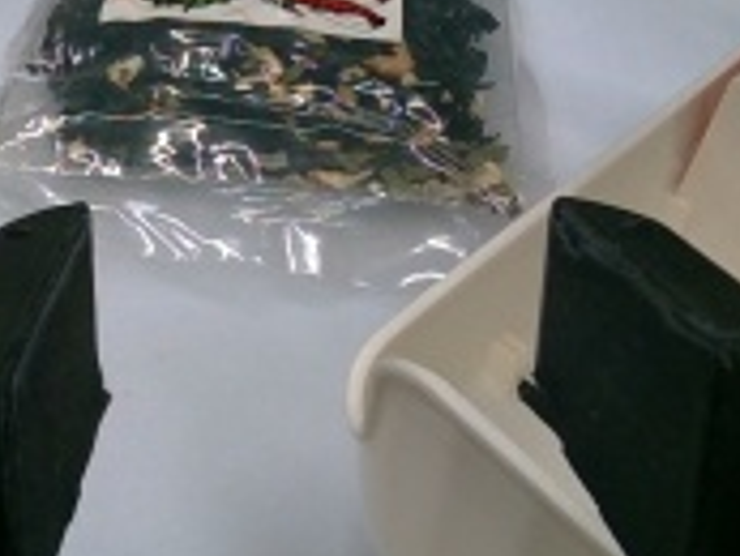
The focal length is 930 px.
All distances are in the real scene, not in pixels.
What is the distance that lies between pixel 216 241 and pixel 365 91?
0.217ft

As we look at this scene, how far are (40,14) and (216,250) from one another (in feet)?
0.422

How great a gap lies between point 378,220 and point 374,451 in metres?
0.110

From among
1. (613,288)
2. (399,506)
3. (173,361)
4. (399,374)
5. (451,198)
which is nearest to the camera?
(613,288)

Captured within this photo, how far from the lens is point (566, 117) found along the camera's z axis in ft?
1.041

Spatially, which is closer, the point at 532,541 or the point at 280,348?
the point at 532,541

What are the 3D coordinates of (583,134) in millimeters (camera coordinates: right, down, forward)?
(69, -47, 313)

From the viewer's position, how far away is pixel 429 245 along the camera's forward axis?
0.269 m

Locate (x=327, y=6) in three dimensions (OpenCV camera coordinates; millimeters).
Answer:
(-14, -91, 306)

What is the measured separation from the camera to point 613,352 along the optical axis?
9.0 cm

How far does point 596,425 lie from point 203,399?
16.2 cm

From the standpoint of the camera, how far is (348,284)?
0.265 meters

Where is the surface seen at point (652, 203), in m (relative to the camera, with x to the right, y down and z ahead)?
(0.074, -0.021, 0.259)

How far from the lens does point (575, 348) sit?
97 millimetres

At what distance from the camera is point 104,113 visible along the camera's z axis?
0.274 metres

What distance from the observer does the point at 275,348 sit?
0.832 ft

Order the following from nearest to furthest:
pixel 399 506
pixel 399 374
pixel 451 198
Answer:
1. pixel 399 374
2. pixel 399 506
3. pixel 451 198

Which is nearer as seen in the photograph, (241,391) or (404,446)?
(404,446)

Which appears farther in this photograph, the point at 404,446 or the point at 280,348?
the point at 280,348

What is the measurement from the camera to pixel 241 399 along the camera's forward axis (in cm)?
24.3

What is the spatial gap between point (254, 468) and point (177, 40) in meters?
0.137

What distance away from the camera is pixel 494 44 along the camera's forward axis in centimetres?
31.4

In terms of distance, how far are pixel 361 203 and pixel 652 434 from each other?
19.0 cm
